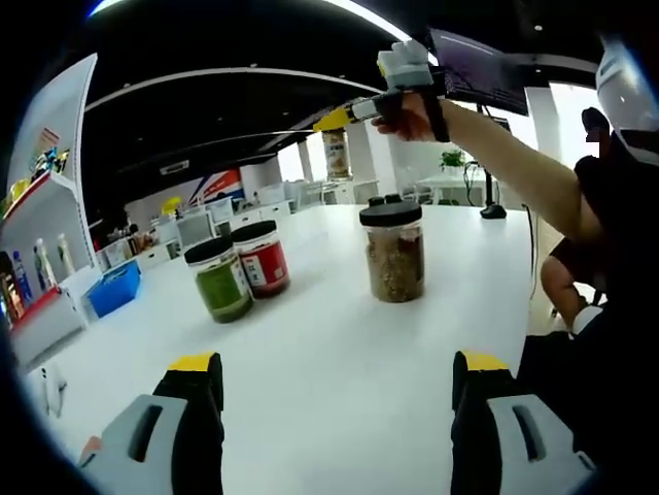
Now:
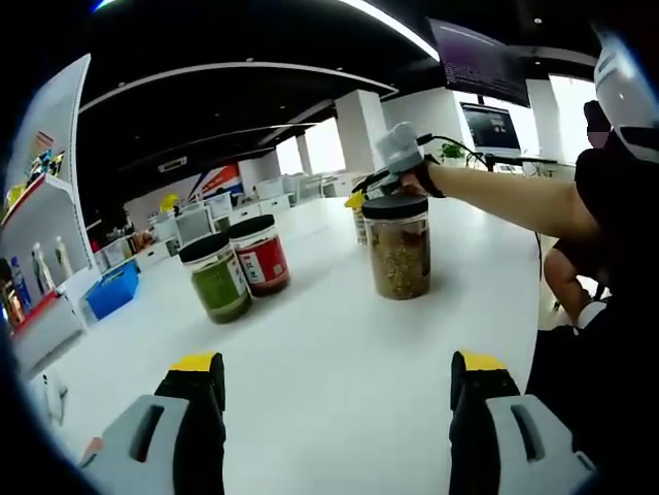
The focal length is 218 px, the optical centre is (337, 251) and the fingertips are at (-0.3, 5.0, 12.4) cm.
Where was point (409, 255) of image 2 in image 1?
[403, 260]
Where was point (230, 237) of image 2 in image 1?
[233, 241]
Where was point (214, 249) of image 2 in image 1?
[218, 251]
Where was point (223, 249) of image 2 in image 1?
[227, 251]
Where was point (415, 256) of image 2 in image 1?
[409, 261]
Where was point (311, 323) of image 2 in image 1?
[309, 323]
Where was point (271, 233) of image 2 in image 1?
[273, 238]
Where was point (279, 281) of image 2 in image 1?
[280, 283]
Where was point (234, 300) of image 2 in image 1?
[236, 301]
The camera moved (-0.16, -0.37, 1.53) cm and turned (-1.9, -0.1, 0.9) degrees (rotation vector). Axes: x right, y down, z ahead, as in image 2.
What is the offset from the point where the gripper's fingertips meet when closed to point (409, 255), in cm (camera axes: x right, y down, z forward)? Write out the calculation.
In image 1: (403, 260)
Lens distortion: small
With the camera's turn undone = (403, 260) rotated by (1.9, 0.1, -0.9) degrees = (403, 252)
Parallax in x = 403 - 409 = -6 px, too small to triangulate
Depth ≈ 24.9 cm
Right of the camera ≈ 8.5 cm
Down from the camera ≈ 0.5 cm
Offset = (right, down, depth) - fingertips = (8.5, 0.5, 24.9) - (-0.3, 5.0, 12.4) = (8.8, -4.5, 12.5) cm
Would closing now pinch that exact spot? no
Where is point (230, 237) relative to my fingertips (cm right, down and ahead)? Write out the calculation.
In image 1: (233, 241)
Lens distortion: small
With the camera's turn undone = (233, 241) rotated by (1.9, 0.1, -0.9) degrees = (233, 235)
Parallax in x = 233 - 230 = 3 px, too small to triangulate
Depth ≈ 31.4 cm
Right of the camera ≈ -16.9 cm
Down from the camera ≈ -2.1 cm
Offset = (right, down, depth) - fingertips = (-16.9, -2.1, 31.4) - (-0.3, 5.0, 12.4) = (-16.6, -7.1, 19.0) cm
Would closing now pinch that exact spot? no
